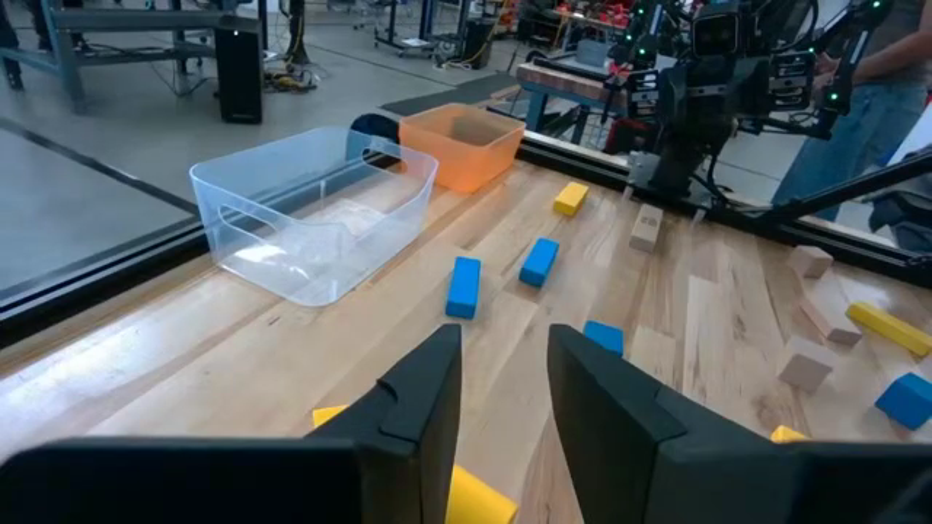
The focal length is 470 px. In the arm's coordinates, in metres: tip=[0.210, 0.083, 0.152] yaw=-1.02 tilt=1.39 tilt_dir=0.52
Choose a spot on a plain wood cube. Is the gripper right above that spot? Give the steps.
Plain wood cube: at (807, 366)
Where the gripper would land: below the picture
Gap right in the picture: about 0.302 m
Gap up in the picture: about 0.210 m
Picture right, in the arm's axes = (cos(yaw), sin(yaw)) = (cos(-1.02), sin(-1.02)) = (0.523, -0.852)
Picture up, in the arm's axes = (-sin(yaw), cos(yaw)) = (0.852, 0.523)
Move = gap right * picture right + gap up * picture up = 0.302 * (0.523, -0.852) + 0.210 * (0.852, 0.523) = (0.337, -0.147) m
Target = tip + move = (0.210, 0.083) + (0.337, -0.147) = (0.547, -0.064) m
Distance to move = sqrt(0.337^2 + (-0.147)^2) = 0.368 m
Lined up (within 0.02 m)? 0.368 >= 0.02, so no
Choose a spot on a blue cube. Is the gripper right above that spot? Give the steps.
Blue cube: at (905, 401)
Where the gripper would land: below the picture
Gap right in the picture: about 0.375 m
Gap up in the picture: about 0.187 m
Picture right, in the arm's axes = (cos(yaw), sin(yaw)) = (cos(-1.02), sin(-1.02)) = (0.523, -0.852)
Picture up, in the arm's axes = (-sin(yaw), cos(yaw)) = (0.852, 0.523)
Move = gap right * picture right + gap up * picture up = 0.375 * (0.523, -0.852) + 0.187 * (0.852, 0.523) = (0.355, -0.222) m
Target = tip + move = (0.210, 0.083) + (0.355, -0.222) = (0.565, -0.139) m
Distance to move = sqrt(0.355^2 + (-0.222)^2) = 0.419 m
Lined up (within 0.02 m)? 0.419 >= 0.02, so no
